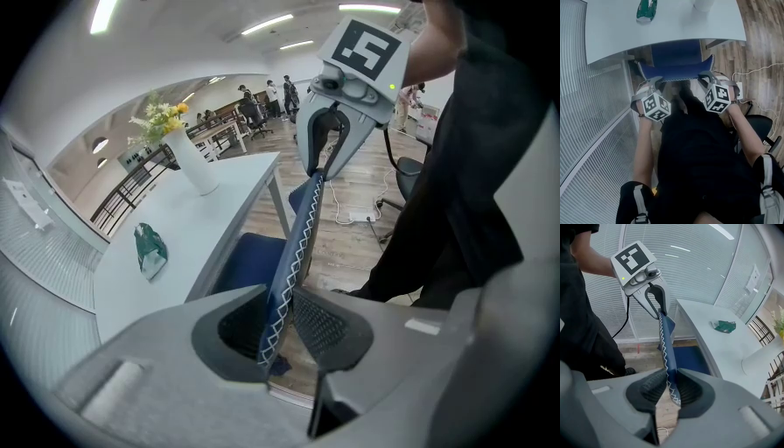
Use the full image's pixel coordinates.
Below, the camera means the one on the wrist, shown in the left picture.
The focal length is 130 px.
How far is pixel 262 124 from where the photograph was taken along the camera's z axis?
3.323m

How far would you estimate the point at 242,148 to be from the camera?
2843 mm

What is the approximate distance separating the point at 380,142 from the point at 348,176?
4.626 ft

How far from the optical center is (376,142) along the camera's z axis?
75.91 inches

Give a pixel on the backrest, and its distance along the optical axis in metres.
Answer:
(297, 245), 0.125 metres

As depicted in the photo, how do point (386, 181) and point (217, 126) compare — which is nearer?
point (386, 181)

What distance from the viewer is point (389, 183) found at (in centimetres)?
125.7

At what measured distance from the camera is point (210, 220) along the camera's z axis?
13.60 inches

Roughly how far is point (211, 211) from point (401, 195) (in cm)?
171.5

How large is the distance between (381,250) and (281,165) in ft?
5.910

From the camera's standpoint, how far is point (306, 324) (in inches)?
3.23

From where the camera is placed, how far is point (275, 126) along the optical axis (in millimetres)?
3983

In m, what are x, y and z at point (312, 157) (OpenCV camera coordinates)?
(0.045, -0.090, 0.168)

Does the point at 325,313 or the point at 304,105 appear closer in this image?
the point at 325,313

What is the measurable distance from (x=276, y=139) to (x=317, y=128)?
3.409 m

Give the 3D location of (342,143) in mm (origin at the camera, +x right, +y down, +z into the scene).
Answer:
(79, -98, 142)

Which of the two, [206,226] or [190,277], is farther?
[206,226]

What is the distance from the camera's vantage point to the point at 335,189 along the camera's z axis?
1.410 m
